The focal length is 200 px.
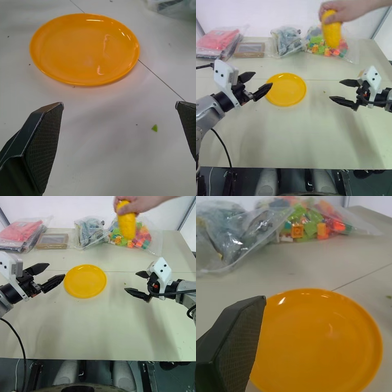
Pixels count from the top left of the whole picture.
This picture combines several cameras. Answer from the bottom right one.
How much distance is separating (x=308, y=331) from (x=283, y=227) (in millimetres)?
326

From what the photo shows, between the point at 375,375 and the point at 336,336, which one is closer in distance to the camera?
the point at 375,375

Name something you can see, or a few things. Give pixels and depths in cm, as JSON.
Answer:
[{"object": "plate", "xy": [314, 345], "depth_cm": 29.3}]

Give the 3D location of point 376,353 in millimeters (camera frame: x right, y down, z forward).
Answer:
(112, 82, 267)

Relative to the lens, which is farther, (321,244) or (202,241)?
(321,244)

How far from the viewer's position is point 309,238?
1.846 ft

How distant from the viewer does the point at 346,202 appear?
966mm

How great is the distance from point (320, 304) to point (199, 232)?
0.298m

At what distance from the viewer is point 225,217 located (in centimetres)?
48.2

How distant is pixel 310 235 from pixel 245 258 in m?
0.190

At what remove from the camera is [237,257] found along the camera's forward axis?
44.7 cm

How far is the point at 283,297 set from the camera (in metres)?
0.360

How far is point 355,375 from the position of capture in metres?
0.249

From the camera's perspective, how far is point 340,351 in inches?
11.12

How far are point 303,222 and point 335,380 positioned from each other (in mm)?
421

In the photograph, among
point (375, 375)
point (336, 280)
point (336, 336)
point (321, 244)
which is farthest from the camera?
point (321, 244)

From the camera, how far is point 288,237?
0.549 m

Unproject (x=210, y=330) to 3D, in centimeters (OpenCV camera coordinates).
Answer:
(-2.7, 1.2, 7.0)
